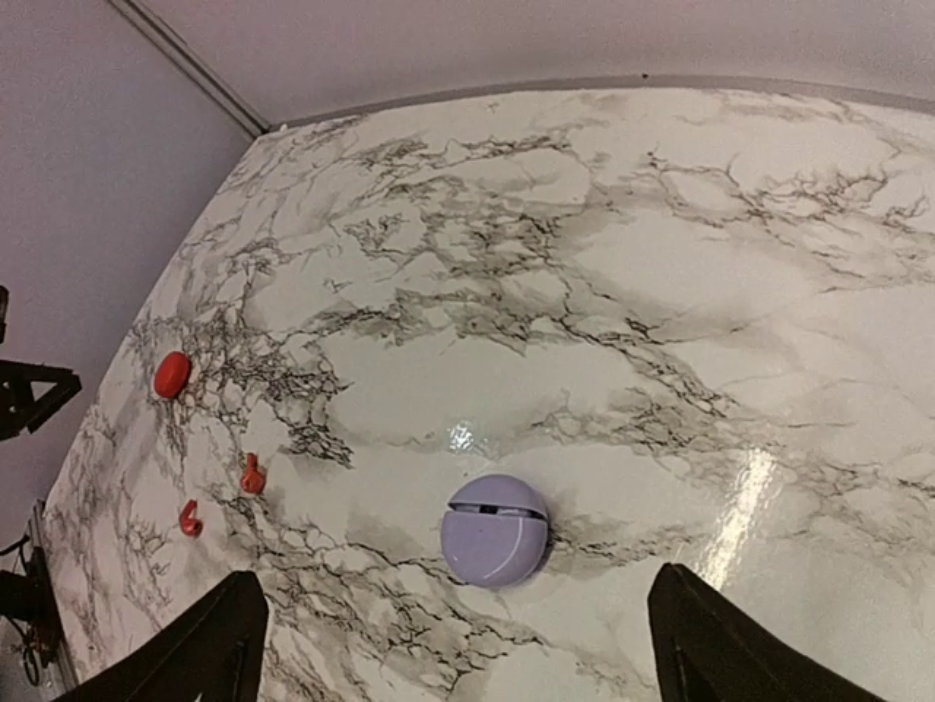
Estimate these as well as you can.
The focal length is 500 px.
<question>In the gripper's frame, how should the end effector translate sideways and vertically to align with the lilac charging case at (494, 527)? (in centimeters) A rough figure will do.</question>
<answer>Right: 2 centimeters, then down: 7 centimeters</answer>
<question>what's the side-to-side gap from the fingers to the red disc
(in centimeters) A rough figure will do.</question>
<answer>Left: 27 centimeters</answer>
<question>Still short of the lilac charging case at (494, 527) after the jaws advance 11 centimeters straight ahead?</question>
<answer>No</answer>
